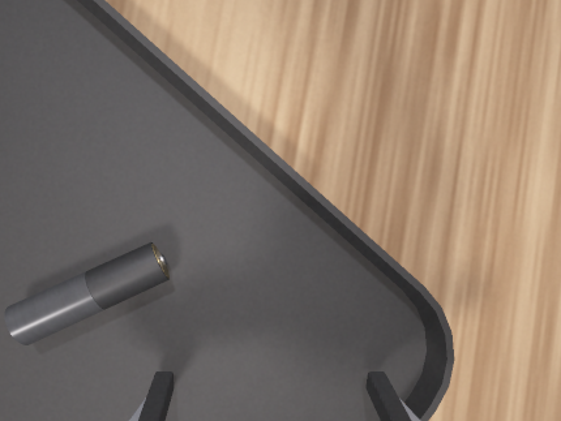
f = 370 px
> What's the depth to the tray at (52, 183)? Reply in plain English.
The camera sees the tray at (52, 183) at a depth of 5.1 inches.
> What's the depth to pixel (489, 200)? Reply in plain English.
The camera sees pixel (489, 200) at a depth of 6.3 inches.
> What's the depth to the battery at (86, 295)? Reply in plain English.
The camera sees the battery at (86, 295) at a depth of 4.4 inches.
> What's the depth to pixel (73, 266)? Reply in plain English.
The camera sees pixel (73, 266) at a depth of 4.9 inches.
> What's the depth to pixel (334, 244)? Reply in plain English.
The camera sees pixel (334, 244) at a depth of 5.6 inches.
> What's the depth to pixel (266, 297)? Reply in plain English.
The camera sees pixel (266, 297) at a depth of 5.3 inches.
